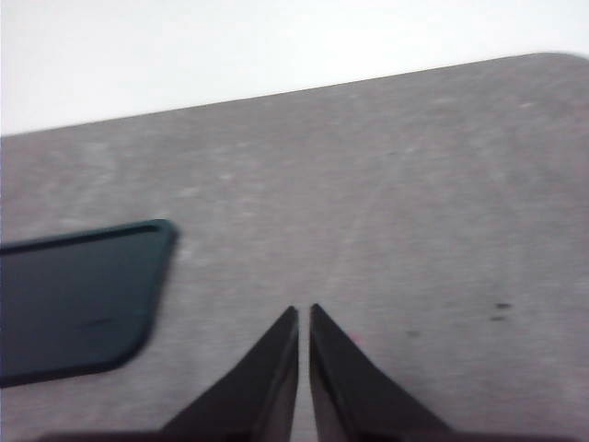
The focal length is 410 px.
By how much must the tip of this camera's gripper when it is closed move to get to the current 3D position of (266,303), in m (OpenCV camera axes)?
(-0.026, 0.029, 0.166)

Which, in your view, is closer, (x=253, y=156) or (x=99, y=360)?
(x=99, y=360)

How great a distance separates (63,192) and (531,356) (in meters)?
0.483

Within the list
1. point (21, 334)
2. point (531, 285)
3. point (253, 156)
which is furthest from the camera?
point (253, 156)

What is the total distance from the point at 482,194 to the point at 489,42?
0.421 m

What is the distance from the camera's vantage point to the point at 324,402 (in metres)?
0.094

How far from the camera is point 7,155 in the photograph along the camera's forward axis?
0.611 meters

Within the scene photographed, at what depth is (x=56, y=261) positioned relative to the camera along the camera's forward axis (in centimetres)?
36.0

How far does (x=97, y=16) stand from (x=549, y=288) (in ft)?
2.165

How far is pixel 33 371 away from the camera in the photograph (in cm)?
25.9

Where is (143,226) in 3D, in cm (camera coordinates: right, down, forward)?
(-14.6, 0.6, 38.4)

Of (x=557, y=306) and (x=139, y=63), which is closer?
(x=557, y=306)

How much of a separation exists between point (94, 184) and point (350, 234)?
0.322m

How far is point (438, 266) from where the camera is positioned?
29.7cm

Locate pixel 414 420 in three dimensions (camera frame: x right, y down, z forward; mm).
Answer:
(19, 33, 68)

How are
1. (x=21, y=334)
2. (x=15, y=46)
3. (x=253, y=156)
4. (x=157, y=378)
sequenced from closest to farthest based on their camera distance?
(x=157, y=378), (x=21, y=334), (x=253, y=156), (x=15, y=46)

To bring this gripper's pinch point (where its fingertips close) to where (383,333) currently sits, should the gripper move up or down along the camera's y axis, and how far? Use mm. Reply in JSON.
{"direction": "down", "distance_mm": 40}

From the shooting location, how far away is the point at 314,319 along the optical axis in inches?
4.36

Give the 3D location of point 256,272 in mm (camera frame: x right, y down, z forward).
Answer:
(-35, 40, 319)

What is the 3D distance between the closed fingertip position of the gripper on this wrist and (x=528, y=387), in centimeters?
15.7

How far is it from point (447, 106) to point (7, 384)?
0.531m

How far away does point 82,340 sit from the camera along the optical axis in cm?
27.9

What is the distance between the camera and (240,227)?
37.2 centimetres

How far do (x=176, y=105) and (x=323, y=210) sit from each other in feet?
1.368

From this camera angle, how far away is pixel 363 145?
18.84 inches

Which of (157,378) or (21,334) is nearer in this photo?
(157,378)

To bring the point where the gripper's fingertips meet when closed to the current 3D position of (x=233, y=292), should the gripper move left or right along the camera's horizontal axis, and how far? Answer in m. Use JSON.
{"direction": "left", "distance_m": 0.051}
